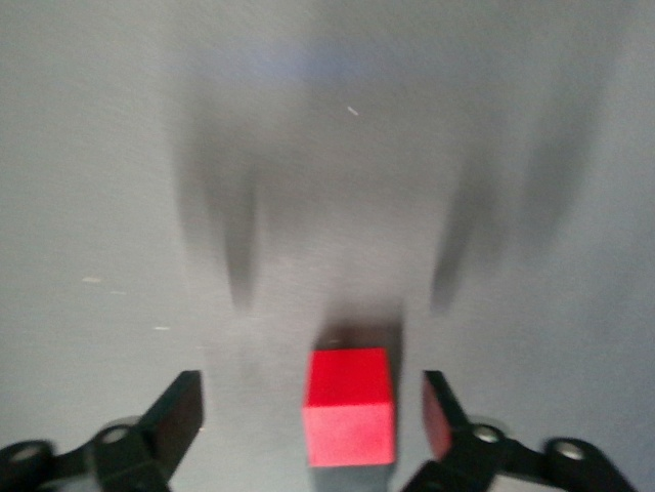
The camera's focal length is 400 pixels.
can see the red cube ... yes
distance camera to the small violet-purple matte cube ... small violet-purple matte cube not found
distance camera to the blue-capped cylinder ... not in frame
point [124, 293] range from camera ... 172 millimetres
